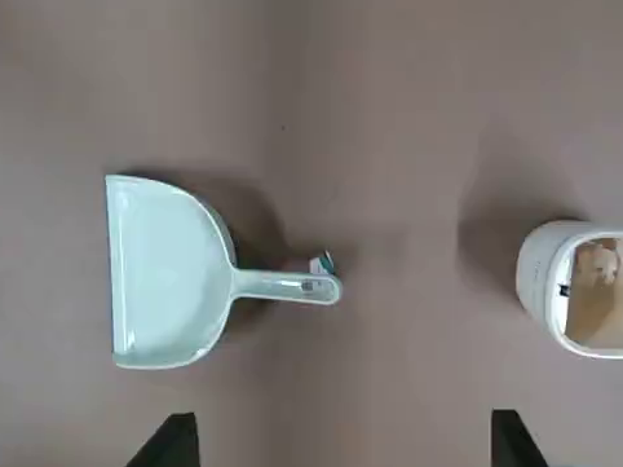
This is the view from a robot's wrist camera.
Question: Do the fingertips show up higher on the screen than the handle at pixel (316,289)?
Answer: no

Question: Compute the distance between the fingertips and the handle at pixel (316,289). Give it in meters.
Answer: ~0.413 m

